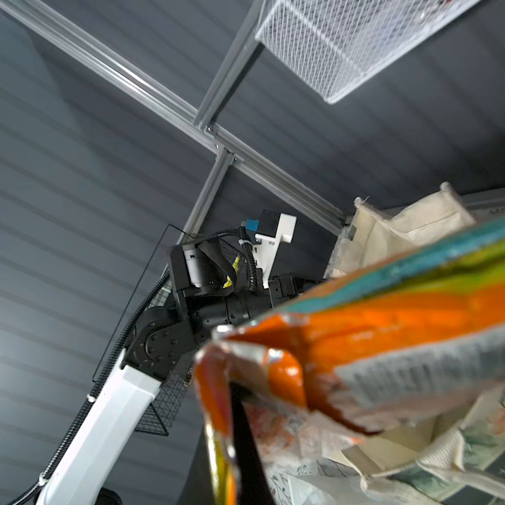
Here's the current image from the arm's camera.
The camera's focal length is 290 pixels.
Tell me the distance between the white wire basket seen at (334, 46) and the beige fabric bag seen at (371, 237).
roughly 20.7cm
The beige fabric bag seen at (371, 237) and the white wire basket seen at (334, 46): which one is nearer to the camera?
the white wire basket
